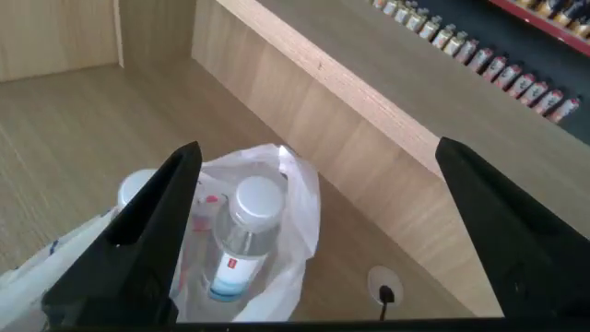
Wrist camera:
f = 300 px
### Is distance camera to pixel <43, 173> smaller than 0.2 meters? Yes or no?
No

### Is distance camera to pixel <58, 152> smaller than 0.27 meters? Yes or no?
No

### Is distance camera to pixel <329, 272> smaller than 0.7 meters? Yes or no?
Yes

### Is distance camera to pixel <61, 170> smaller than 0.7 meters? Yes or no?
Yes

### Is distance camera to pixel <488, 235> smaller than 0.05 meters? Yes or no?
No

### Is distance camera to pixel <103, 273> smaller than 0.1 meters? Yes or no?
Yes

